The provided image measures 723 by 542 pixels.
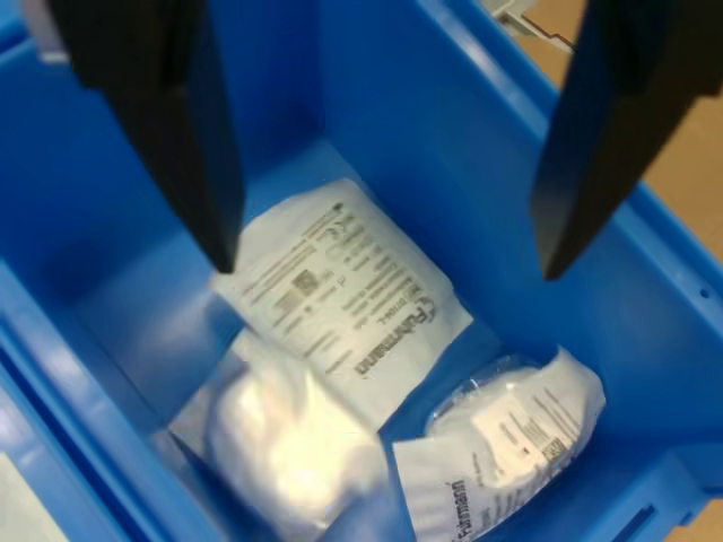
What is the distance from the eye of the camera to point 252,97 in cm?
27.9

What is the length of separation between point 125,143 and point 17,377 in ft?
0.371

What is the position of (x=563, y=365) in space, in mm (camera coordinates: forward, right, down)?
(245, 69, 34)

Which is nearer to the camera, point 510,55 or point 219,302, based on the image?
point 510,55

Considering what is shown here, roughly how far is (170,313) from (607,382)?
0.170 m

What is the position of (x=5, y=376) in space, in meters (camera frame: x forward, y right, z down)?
(0.159, -0.081, 0.024)

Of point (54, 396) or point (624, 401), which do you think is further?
point (624, 401)

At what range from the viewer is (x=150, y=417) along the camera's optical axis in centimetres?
24.9

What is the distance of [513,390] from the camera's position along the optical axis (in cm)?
24.1

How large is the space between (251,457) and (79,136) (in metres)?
0.121

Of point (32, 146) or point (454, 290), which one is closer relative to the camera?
point (32, 146)

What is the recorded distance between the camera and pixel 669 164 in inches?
14.29

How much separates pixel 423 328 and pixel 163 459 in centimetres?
11.8

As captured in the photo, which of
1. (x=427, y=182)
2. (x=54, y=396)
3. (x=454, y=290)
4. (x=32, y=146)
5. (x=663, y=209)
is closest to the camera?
(x=54, y=396)

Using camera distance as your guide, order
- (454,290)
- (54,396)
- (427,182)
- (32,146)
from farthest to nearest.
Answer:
(454,290), (427,182), (32,146), (54,396)

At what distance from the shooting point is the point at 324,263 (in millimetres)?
265

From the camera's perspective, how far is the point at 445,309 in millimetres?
273

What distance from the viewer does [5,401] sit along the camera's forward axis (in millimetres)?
158

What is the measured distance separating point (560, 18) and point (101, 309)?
30.4cm

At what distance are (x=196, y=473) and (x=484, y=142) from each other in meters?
0.149

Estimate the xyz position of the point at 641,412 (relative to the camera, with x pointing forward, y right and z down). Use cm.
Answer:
(23.8, 9.3, 4.9)

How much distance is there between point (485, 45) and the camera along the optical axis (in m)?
0.196

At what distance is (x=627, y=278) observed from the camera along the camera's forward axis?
0.201 meters
